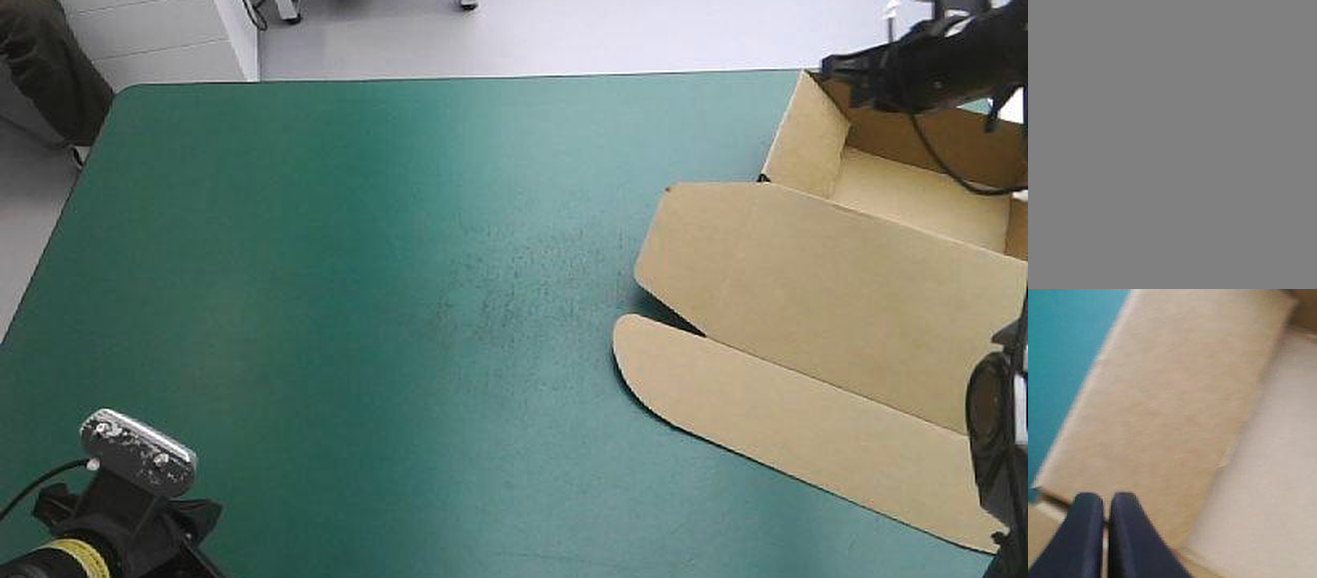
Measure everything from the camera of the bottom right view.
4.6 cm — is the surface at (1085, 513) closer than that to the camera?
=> Nope.
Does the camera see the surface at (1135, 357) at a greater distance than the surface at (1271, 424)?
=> Nope.
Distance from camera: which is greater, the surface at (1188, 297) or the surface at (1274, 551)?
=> The surface at (1274, 551).
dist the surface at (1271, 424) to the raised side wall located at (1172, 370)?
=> Approximately 10.8 cm.
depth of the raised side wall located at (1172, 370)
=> Approximately 27.8 cm.
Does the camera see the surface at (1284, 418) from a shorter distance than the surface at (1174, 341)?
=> Nope.
